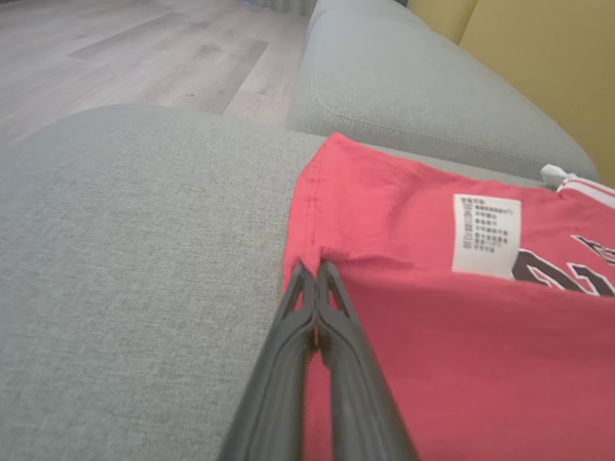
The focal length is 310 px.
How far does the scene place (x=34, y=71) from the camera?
3.787 feet

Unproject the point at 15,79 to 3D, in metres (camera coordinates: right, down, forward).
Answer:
(-1.023, -0.530, 1.081)

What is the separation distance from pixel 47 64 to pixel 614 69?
177.1 cm

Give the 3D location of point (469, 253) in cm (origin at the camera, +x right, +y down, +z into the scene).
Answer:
(10.8, 1.5, 20.5)

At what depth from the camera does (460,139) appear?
0.491m

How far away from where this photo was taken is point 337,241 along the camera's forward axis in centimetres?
18.5

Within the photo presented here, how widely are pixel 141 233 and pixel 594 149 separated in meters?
0.815

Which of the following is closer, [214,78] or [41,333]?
[41,333]

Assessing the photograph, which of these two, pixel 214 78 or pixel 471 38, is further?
pixel 214 78

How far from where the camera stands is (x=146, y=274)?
0.516 ft

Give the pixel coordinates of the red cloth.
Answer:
(480, 332)

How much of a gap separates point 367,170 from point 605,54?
0.756 metres

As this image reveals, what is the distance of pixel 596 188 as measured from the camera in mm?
295

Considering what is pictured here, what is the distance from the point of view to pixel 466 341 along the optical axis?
0.501 feet

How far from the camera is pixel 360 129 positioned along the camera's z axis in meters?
0.480

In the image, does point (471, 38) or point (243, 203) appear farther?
point (471, 38)

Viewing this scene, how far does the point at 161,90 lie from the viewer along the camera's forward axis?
48.11 inches

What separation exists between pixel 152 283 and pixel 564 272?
0.845 feet
